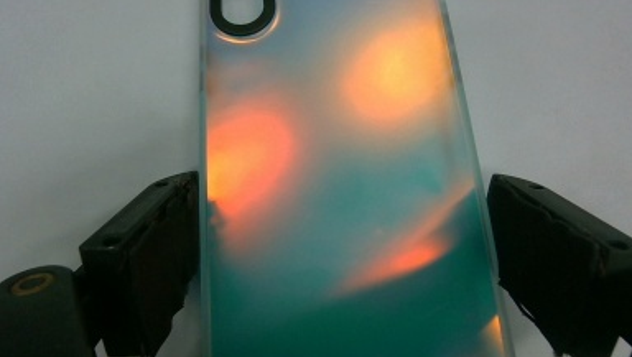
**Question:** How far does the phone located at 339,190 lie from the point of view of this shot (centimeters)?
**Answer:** approximately 9.0 cm

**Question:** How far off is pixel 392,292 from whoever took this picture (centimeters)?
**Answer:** approximately 8.5 cm

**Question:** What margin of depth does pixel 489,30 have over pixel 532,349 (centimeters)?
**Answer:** approximately 3.1 cm

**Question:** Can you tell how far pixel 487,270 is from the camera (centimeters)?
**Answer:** approximately 8.5 cm

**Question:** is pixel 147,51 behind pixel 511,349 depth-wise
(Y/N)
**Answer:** Y

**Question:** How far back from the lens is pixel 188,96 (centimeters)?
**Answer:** approximately 10.9 cm

